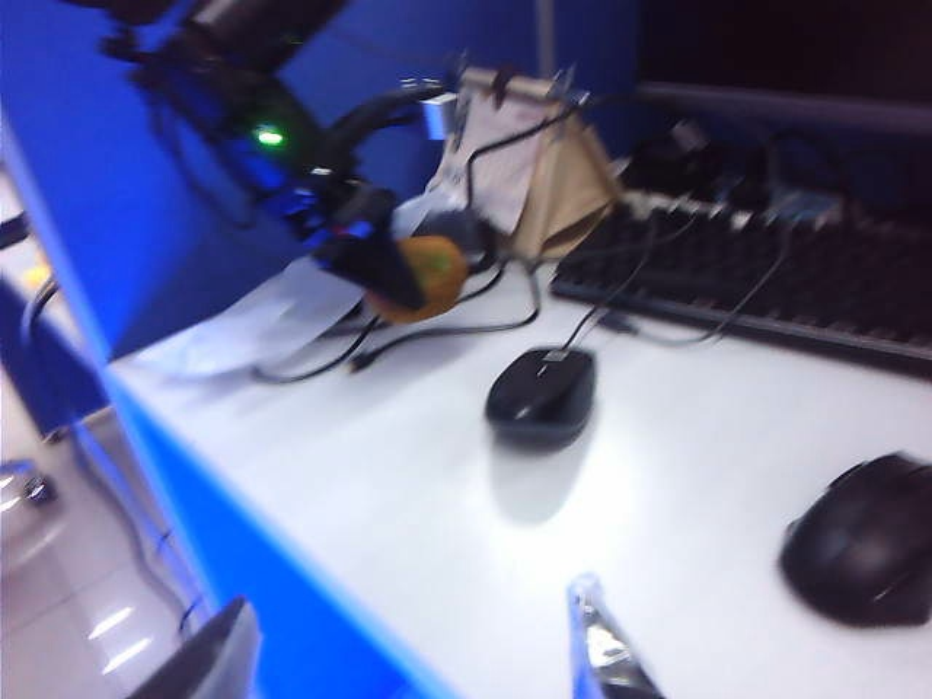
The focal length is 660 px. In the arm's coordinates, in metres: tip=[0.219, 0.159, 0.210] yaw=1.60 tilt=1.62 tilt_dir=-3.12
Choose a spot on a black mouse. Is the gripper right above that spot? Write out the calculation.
Black mouse: at (855, 559)
Going straight down, the gripper lands: below the image
Offset right in the image ~ 0.163 m
Offset up in the image ~ 0.152 m
Image right, in the arm's axes = (cos(yaw), sin(yaw)) = (cos(1.60), sin(1.60)) = (-0.029, 1.000)
Image up, in the arm's axes = (-sin(yaw), cos(yaw)) = (-1.000, -0.029)
Move = offset right * image right + offset up * image up = 0.163 * (-0.029, 1.000) + 0.152 * (-1.000, -0.029) = (-0.157, 0.159) m
New position = tip + move = (0.219, 0.159) + (-0.157, 0.159) = (0.062, 0.318) m
Distance to move = sqrt((-0.157)**2 + 0.159**2) = 0.223 m
Lined up (within 0.02 m)? 0.223 >= 0.02, so no
